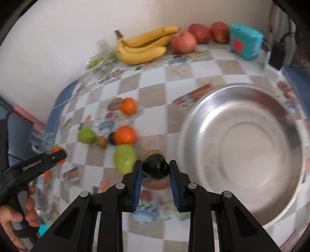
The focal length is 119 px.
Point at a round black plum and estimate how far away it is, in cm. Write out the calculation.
Position in the image: (156, 169)
Edge pixels: (149, 155), (162, 179)
Apparent size = √((162 - 149)² + (179 - 155)²) = 27 px
Real size ≈ 2.8 cm
Depth = focal length × real size / apparent size = 119 × 2.8 / 27 = 12.3 cm
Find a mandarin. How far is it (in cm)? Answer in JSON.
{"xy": [56, 149], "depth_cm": 17.1}
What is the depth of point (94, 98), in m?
0.333
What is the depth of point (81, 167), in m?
0.249
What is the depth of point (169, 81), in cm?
24.8
